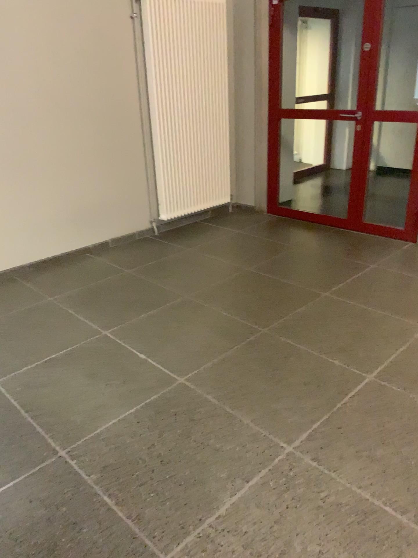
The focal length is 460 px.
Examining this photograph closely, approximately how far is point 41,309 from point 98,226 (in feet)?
4.21

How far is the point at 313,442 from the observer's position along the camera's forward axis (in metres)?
1.95

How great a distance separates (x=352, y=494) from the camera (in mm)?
1704

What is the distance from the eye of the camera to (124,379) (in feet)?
7.96

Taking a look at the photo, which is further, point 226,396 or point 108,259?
point 108,259

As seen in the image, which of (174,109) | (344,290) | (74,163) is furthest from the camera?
(174,109)

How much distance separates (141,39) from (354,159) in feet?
7.03

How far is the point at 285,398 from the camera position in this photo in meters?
2.23

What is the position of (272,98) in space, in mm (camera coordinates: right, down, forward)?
(650, -1771, 4684)

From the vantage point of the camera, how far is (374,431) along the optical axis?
6.53 ft

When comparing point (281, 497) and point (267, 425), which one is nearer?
point (281, 497)

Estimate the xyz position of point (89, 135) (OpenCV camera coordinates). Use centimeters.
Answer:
(-102, -118, 397)

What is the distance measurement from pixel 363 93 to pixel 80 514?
381 cm

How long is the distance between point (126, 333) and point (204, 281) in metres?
0.89

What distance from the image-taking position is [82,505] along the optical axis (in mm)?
1709

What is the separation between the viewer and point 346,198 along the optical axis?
4.80m

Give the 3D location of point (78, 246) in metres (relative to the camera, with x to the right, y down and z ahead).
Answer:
(-1.17, -0.24, 4.18)

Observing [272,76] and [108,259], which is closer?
[108,259]

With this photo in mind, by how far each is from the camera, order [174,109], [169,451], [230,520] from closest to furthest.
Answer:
[230,520] → [169,451] → [174,109]

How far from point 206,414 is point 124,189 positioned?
2.77 meters

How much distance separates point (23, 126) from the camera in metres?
3.56

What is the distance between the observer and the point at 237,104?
4.84 meters

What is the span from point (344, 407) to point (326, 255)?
77.9 inches
